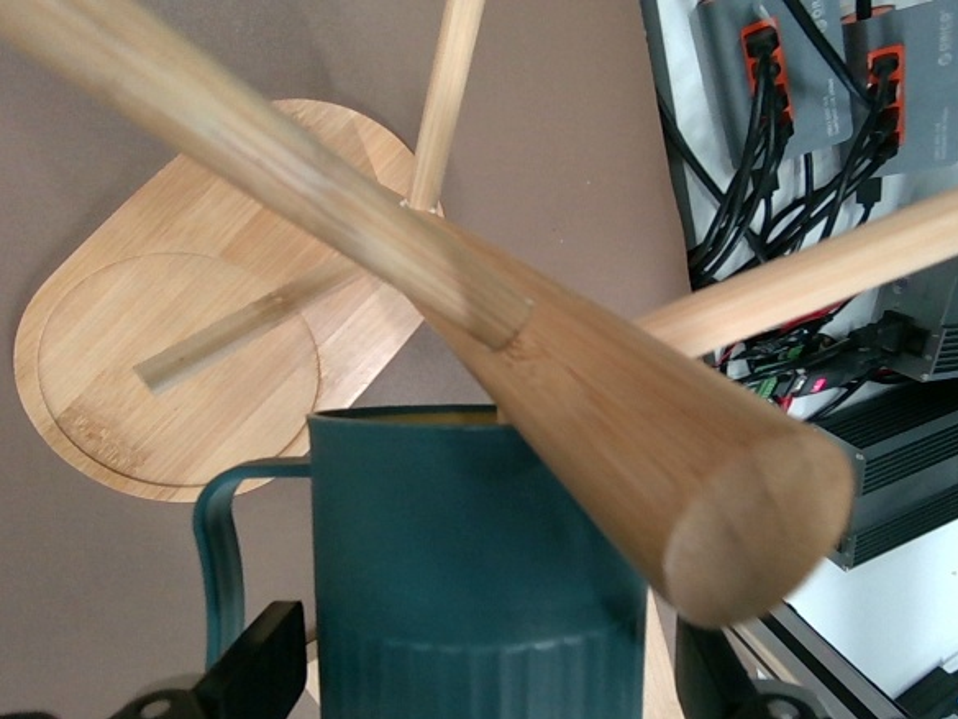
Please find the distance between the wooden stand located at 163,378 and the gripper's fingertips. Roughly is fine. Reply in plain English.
The wooden stand located at 163,378 is located 4 in from the end effector's fingertips.
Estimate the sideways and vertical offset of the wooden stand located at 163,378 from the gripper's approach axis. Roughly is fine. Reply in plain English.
The alignment correction needed for the wooden stand located at 163,378 in the gripper frame is 4 in to the left and 3 in up.
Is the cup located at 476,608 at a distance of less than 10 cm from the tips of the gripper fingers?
yes
